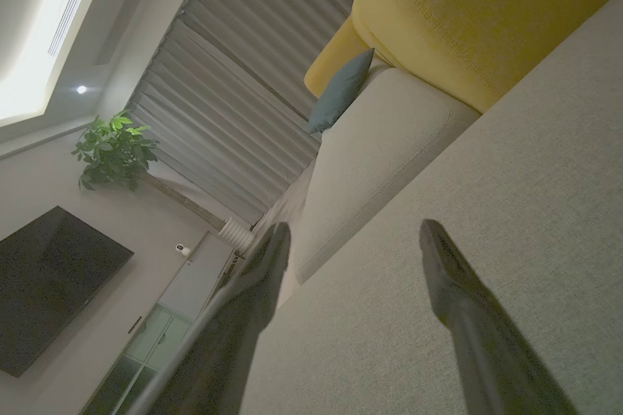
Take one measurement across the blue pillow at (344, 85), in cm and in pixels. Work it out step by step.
Physical size ≈ 54.2 cm
Opposite edges: (313, 133), (369, 49)
Size in pixels = √((369 - 313)² + (133 - 49)²) = 101 px
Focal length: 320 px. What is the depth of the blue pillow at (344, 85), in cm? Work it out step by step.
Depth = focal length × physical size / size in pixels = 320 × 54.2 / 101 = 171.7 cm
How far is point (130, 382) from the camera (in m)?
2.00
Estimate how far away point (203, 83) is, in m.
3.66
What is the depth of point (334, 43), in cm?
271.1
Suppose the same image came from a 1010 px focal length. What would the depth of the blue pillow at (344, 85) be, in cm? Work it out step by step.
Depth = focal length × physical size / size in pixels = 1010 × 54.2 / 101 = 542.0 cm
